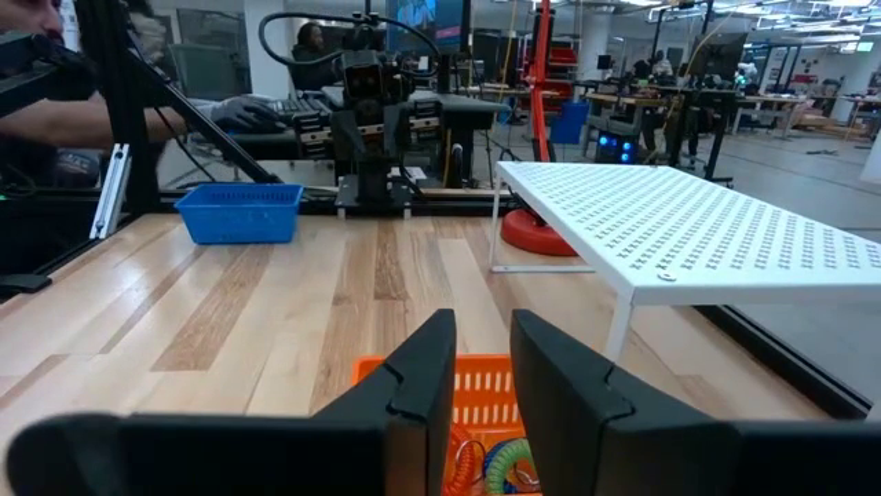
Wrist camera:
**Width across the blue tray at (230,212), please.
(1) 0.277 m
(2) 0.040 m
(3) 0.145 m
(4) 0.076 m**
3

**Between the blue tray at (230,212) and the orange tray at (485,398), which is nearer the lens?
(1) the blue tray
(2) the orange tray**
2

